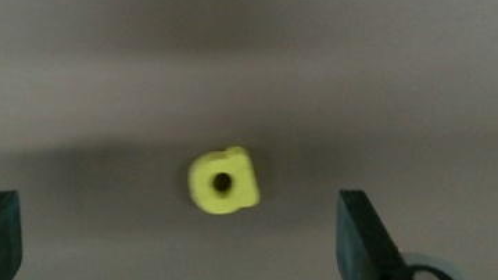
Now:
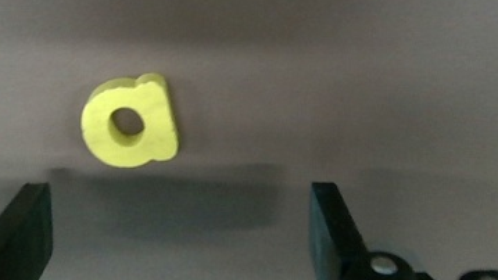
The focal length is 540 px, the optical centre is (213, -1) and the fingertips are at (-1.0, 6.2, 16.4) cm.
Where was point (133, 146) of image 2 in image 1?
[226, 198]
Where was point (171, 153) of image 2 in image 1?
[254, 201]
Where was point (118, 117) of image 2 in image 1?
[216, 179]
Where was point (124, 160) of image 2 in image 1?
[219, 208]
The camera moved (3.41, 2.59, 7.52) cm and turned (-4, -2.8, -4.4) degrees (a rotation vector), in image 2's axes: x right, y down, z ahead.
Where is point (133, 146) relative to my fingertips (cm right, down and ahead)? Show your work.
Same point in image 1: (226, 198)
Lens distortion: small
Without the rotation = (226, 198) rotated by (4, 2.8, 4.4) degrees = (238, 158)
Parallax in x = 238 − 133 = 105 px
Pixels from centre = 238 − 213 = 25 px
Depth = (focal length × move right − pixels from centre × move ahead) ÷ parallax = (540 × 3.41 − 25 × 7.52) ÷ 105 = (1841.4 − 188) ÷ 105 = 1653.4 ÷ 105 = 15.7 cm
Right of the camera = (x − centre x) × depth ÷ focal length = (133 − 213) × 15.7 ÷ 540 = -2.3 cm
Down from the camera = (y − centre y) × depth ÷ focal length = (146 − (-1)) × 15.7 ÷ 540 = 4.3 cm
Offset = (right, down, depth) − fingertips = (-2.3, 4.3, 15.7) − (-1.0, 6.2, 16.4) = (-1.3, -1.9, -0.7) cm
Between the fingers? no
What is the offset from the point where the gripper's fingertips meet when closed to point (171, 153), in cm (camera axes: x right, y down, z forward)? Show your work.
Same point in image 1: (254, 201)
Lens distortion: small
Without the rotation = (254, 201) rotated by (4, 2.8, 4.4) degrees = (265, 163)
Parallax in x = 265 − 171 = 94 px
Pixels from centre = 265 − 213 = 52 px
Depth = (focal length × move right − pixels from centre × move ahead) ÷ parallax = (540 × 3.41 − 52 × 7.52) ÷ 94 = (1841.4 − 391.04) ÷ 94 = 1450.36 ÷ 94 = 15.4 cm
Right of the camera = (x − centre x) × depth ÷ focal length = (171 − 213) × 15.4 ÷ 540 = -1.2 cm
Down from the camera = (y − centre y) × depth ÷ focal length = (153 − (-1)) × 15.4 ÷ 540 = 4.4 cm
Offset = (right, down, depth) − fingertips = (-1.2, 4.4, 15.4) − (-1.0, 6.2, 16.4) = (-0.2, -1.8, -1.0) cm
Between the fingers? no
